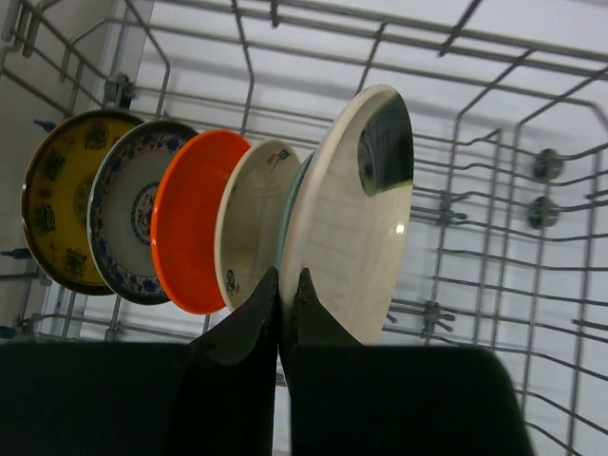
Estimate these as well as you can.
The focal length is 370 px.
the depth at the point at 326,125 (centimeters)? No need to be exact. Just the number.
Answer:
41
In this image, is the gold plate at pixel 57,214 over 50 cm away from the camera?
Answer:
No.
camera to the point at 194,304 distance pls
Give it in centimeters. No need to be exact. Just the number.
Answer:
28
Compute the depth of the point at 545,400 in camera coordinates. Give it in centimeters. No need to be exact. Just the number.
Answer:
39
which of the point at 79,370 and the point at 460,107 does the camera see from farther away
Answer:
point at 460,107
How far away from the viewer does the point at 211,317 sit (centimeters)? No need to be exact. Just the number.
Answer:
37
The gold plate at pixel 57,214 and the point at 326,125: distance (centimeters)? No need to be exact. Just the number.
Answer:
27
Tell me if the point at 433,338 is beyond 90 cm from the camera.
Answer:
No.
